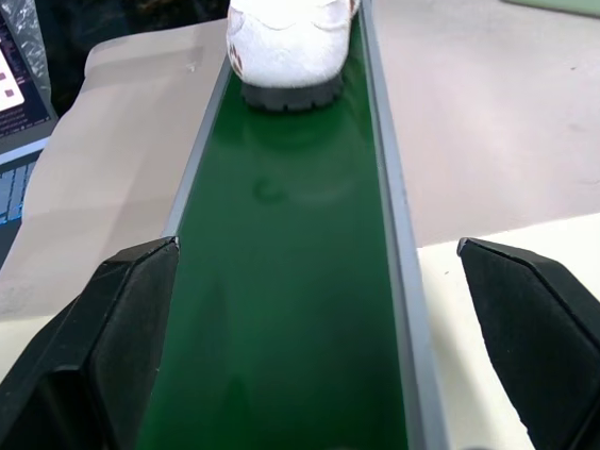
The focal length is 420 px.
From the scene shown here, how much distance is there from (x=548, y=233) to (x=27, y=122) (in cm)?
53.9

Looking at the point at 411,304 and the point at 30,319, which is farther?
the point at 30,319

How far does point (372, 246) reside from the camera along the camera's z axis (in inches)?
5.13

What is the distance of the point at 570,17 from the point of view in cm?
37.3

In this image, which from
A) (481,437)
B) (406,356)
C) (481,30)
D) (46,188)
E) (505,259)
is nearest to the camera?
(505,259)

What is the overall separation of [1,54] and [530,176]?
56.1cm

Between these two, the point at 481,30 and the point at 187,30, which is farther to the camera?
the point at 187,30

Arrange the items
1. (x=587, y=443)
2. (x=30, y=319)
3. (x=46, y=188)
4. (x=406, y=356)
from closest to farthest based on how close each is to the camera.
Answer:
(x=587, y=443) < (x=406, y=356) < (x=30, y=319) < (x=46, y=188)

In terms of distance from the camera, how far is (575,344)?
6.7 centimetres

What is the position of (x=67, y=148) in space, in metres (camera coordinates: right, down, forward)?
(-0.192, -0.063, 0.340)

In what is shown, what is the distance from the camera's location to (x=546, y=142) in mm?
261

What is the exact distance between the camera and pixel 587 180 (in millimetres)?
233

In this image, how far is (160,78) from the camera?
40.3cm

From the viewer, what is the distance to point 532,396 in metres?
0.076

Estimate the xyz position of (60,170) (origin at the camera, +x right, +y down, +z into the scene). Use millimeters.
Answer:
(-186, -42, 319)

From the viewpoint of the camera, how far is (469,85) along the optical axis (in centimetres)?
31.8

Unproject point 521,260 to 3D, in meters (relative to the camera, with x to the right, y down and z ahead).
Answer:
(0.043, 0.007, 0.083)

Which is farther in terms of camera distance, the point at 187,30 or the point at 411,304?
the point at 187,30

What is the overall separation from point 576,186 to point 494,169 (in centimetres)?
4.2

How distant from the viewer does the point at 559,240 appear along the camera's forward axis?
206mm

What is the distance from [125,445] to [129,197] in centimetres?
24.0

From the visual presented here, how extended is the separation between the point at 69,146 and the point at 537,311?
364mm

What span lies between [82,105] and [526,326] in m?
0.418
